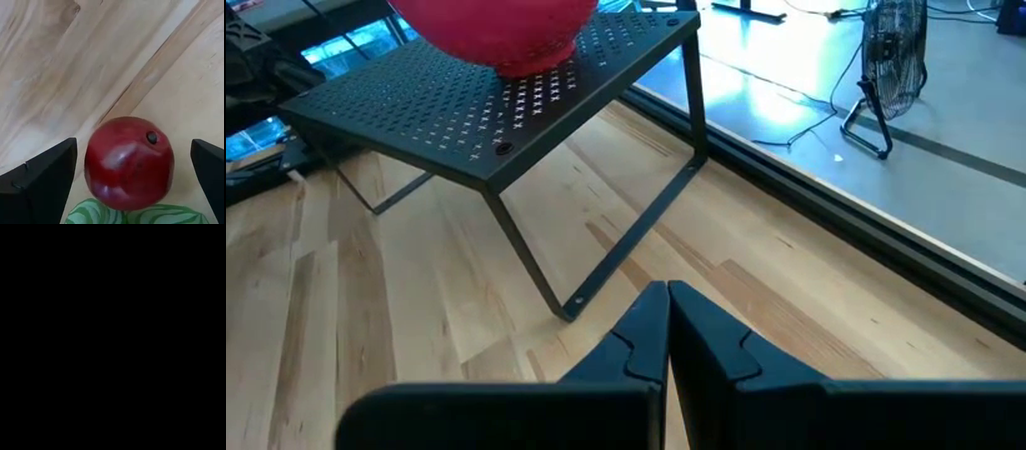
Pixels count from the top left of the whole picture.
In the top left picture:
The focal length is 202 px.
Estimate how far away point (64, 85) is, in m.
0.12
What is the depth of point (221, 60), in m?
0.11
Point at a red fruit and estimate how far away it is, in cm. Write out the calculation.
Location: (128, 163)
Endpoints: (129, 116), (129, 210)
Apparent span = 210 - 116 = 94 px
Real span ≈ 4.6 cm
Distance = focal length * real span / apparent span = 202 * 4.6 / 94 = 9.9 cm
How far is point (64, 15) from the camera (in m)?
0.10
